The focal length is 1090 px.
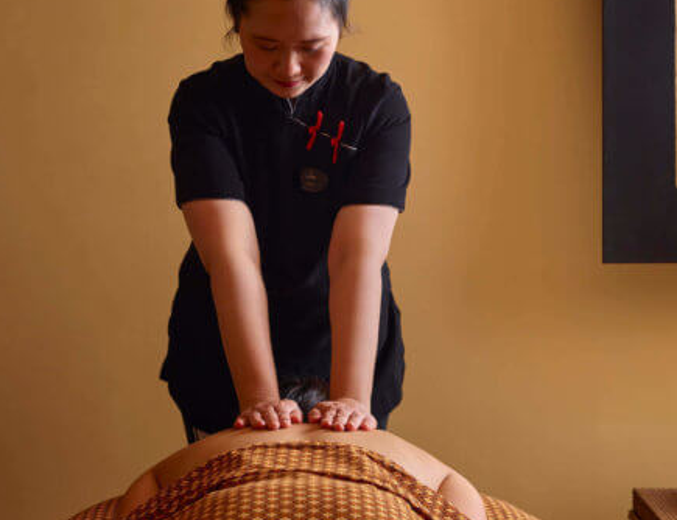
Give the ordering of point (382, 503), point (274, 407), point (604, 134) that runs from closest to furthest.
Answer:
point (382, 503), point (274, 407), point (604, 134)

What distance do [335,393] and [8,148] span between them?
114 centimetres

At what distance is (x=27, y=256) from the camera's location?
98.1 inches

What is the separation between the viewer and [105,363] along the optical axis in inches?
99.6

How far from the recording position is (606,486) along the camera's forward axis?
263cm

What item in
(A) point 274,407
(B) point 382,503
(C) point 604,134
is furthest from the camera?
(C) point 604,134

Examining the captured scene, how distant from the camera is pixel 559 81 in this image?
2538mm

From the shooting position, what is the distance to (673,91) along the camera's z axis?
7.94 feet

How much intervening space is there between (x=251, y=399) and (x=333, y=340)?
0.58 feet

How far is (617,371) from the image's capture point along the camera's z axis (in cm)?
261

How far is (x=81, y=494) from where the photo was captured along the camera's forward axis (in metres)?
2.54

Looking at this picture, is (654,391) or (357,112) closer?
(357,112)

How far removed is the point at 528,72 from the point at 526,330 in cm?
60

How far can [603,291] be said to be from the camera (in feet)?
8.50

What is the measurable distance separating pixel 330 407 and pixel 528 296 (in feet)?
3.58

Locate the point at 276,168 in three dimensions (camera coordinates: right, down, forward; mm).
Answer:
(-107, -156, 1858)

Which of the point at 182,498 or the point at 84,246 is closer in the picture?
the point at 182,498

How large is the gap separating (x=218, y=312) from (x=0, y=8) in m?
1.11

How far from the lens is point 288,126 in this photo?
183cm

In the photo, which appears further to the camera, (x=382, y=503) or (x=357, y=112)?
(x=357, y=112)

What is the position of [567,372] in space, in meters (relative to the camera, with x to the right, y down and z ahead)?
(0.54, 0.26, 2.60)

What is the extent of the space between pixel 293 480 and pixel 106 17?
1535 millimetres

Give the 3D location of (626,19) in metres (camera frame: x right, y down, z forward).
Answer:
(0.63, -0.53, 2.40)
